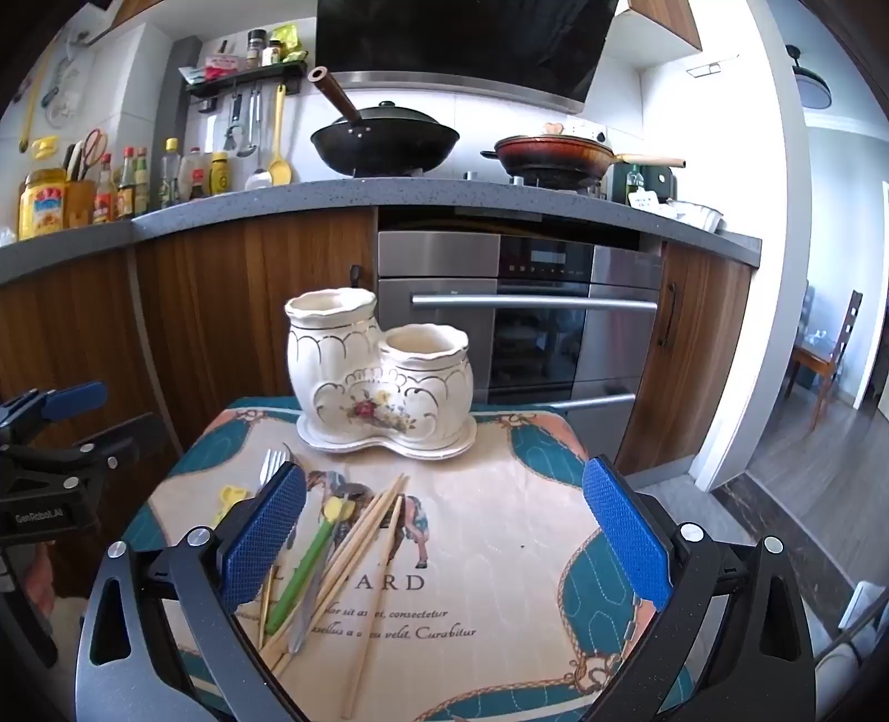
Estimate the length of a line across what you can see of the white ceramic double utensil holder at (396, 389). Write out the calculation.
True size ≈ 16.3 cm
Edges: (290, 378), (470, 370)
Apparent size = √((470 − 290)² + (378 − 370)²) = 180 px
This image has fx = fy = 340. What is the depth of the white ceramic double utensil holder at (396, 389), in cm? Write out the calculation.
Depth = focal length × true size / apparent size = 340 × 16.3 / 180 = 30.8 cm
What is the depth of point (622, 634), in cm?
14.9
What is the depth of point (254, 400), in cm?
40.8
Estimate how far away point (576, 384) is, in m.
0.690
